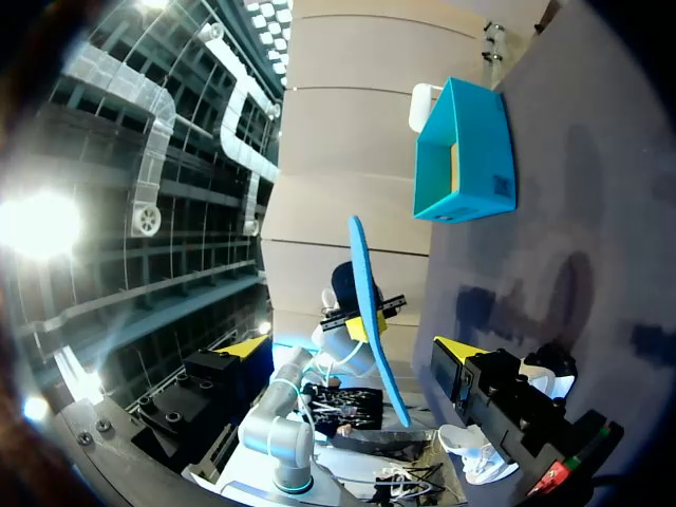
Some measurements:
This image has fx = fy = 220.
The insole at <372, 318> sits 0.203 meters from the camera.
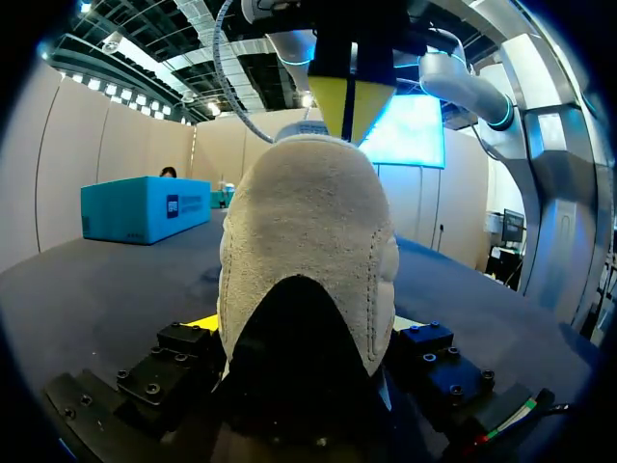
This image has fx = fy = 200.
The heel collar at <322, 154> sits 0.053 meters from the camera.
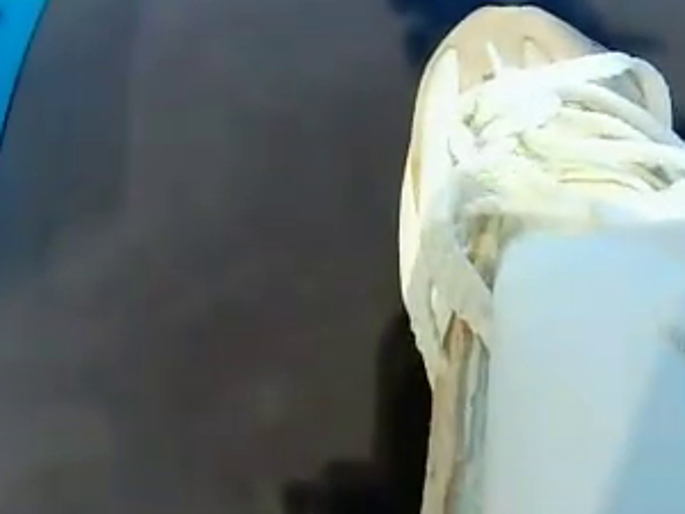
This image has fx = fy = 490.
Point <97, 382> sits 0.213 meters from the camera.
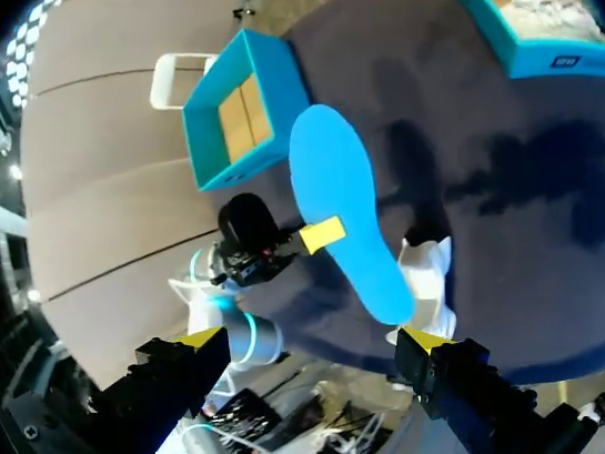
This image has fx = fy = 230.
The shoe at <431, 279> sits 0.317 meters from the camera.
